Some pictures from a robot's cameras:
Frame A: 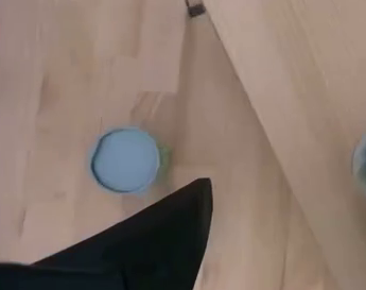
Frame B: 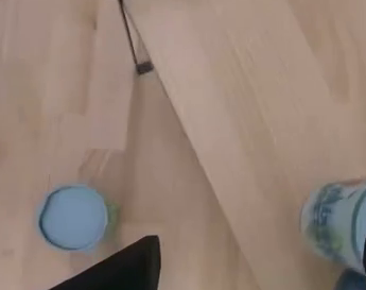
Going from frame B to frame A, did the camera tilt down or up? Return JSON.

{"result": "down"}

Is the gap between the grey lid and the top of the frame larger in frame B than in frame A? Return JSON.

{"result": "yes"}

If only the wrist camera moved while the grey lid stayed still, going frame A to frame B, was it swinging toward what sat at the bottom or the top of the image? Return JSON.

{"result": "the top"}

